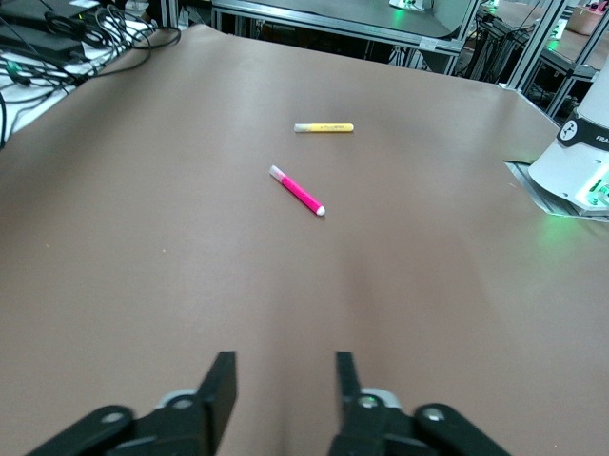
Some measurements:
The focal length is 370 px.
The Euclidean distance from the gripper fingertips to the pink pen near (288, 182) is 43 centimeters.
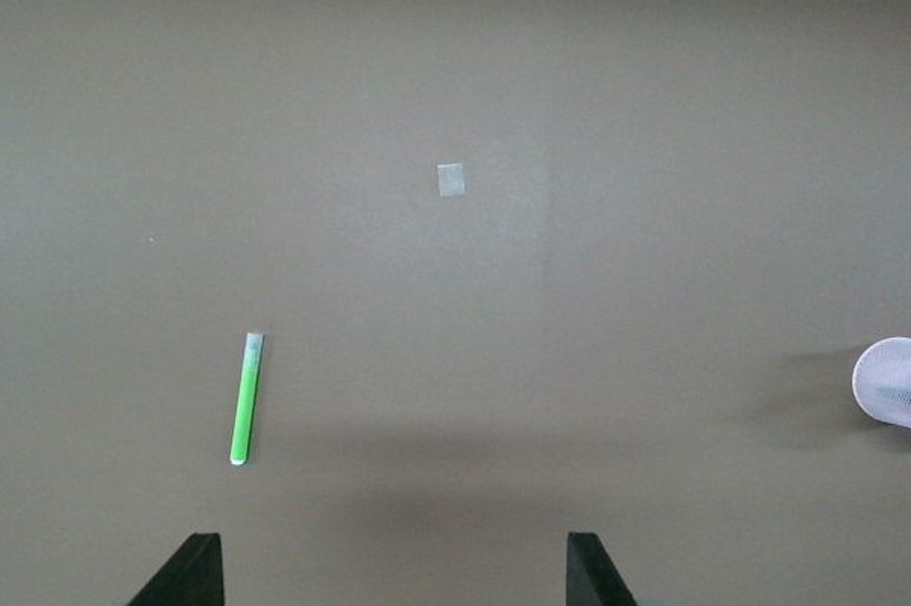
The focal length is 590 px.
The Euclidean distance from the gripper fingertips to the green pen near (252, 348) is 45 centimeters.
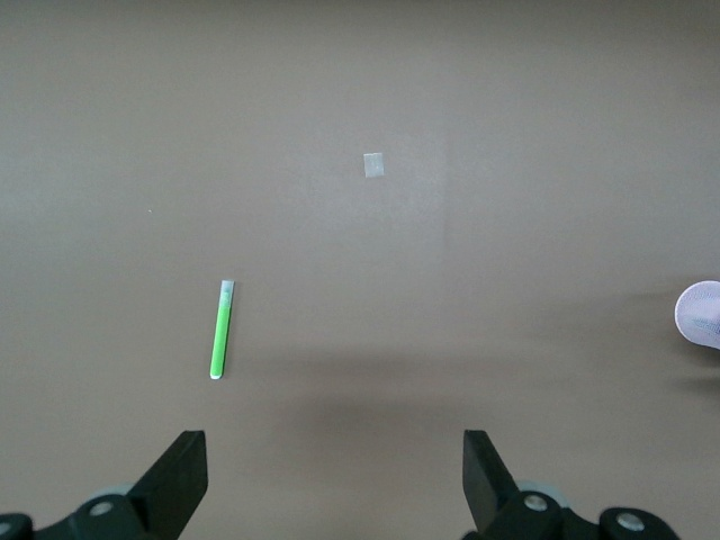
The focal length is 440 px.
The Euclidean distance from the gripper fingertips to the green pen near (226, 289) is 45 centimeters.
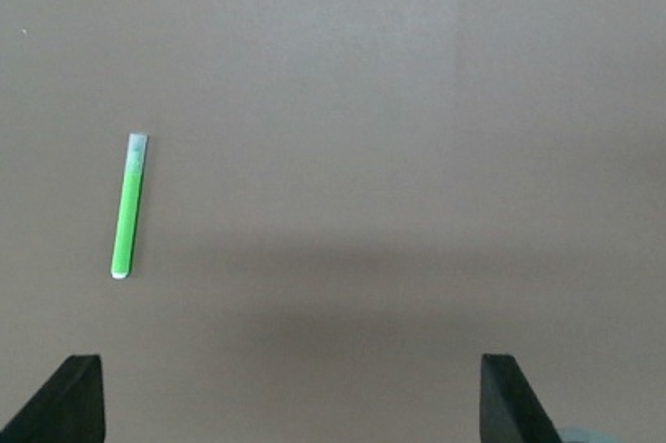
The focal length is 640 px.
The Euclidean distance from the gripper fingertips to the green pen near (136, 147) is 45 centimeters.
